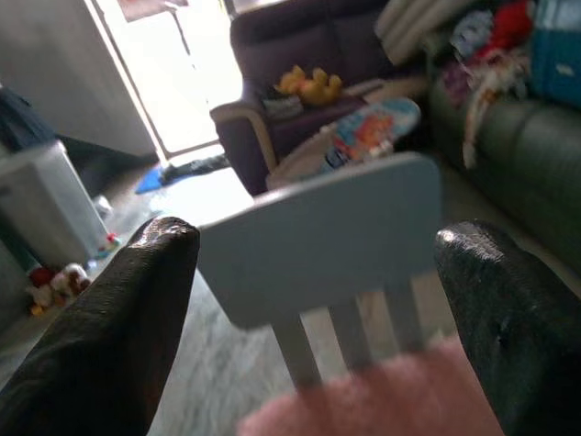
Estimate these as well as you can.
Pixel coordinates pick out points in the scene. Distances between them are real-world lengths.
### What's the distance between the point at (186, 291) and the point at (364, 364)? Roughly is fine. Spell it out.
Fifty-five centimetres.

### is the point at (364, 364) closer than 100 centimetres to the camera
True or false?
True.

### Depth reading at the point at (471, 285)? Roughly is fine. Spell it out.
Eight centimetres.

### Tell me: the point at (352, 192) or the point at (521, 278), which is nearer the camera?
The point at (521, 278).

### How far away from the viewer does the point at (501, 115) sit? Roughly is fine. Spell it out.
One hundred eight centimetres.

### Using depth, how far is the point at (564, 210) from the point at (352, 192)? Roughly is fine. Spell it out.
Sixty-eight centimetres.

